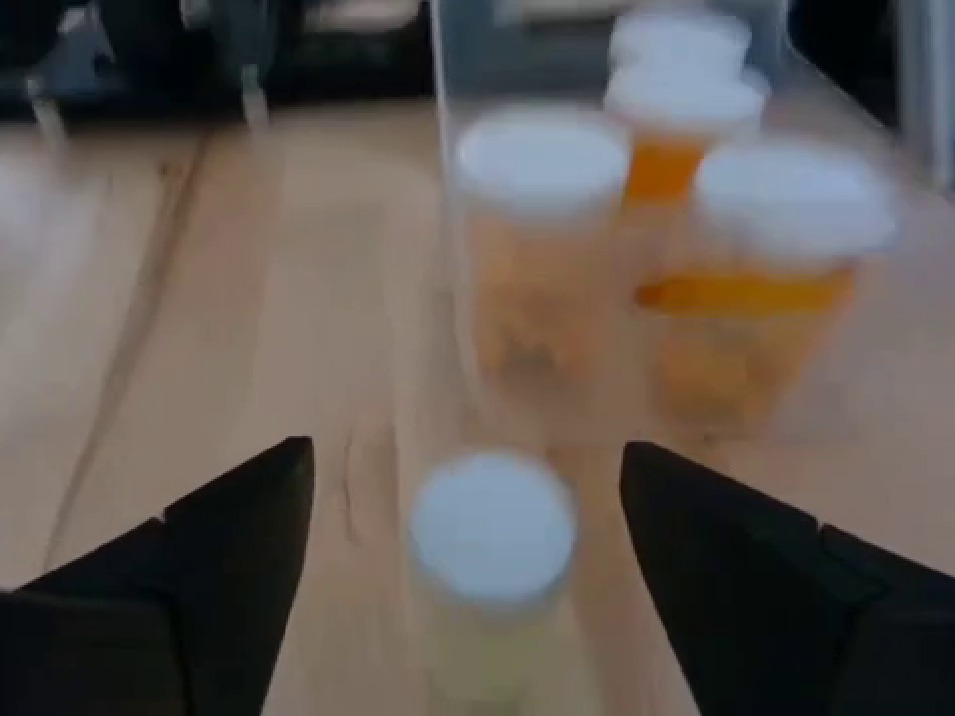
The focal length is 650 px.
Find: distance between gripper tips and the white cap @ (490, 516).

0.8 centimetres

